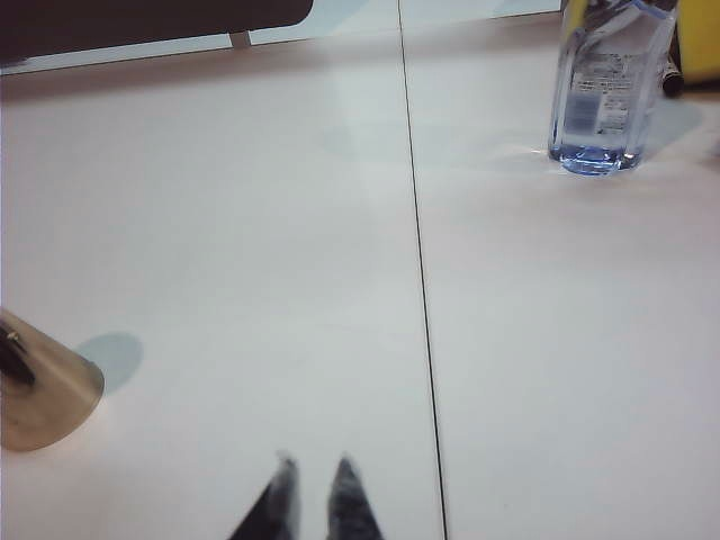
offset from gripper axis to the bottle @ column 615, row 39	5.8 inches right, 1.5 inches up
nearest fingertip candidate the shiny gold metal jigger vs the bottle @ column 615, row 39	the shiny gold metal jigger
